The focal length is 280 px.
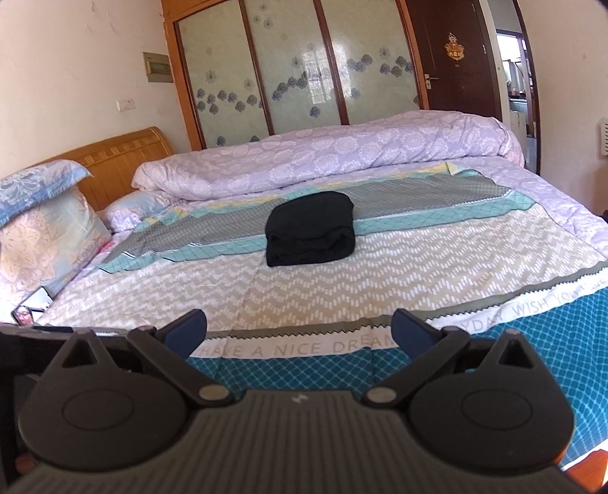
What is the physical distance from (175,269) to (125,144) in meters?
1.345

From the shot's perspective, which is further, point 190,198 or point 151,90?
point 151,90

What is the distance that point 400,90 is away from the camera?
191.7 cm

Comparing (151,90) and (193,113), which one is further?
(193,113)

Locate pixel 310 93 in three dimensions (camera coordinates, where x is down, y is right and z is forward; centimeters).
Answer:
(-122.5, 10.6, 207.9)

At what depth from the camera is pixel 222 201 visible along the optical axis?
1.091 metres

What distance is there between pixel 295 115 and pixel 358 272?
2046 mm

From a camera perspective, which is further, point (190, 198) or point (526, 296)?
point (190, 198)

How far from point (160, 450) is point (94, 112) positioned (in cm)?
194.1

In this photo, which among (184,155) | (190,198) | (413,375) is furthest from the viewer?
(184,155)

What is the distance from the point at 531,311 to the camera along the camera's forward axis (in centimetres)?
27.7

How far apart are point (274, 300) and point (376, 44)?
7.280ft

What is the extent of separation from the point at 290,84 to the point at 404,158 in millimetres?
1502

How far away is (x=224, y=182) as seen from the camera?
1.178 meters

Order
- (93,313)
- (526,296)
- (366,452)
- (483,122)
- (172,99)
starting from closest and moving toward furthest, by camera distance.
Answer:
(366,452), (526,296), (93,313), (483,122), (172,99)

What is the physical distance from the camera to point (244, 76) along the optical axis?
2066 mm

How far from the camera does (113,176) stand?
1.332 metres

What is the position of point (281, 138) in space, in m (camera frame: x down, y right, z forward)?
(-0.599, -0.092, 1.534)

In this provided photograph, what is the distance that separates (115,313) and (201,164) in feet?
3.616

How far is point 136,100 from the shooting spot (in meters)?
1.637

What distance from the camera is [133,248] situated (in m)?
0.783

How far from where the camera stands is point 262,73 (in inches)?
80.73

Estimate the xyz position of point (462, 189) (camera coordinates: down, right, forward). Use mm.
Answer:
(-150, 454, 679)
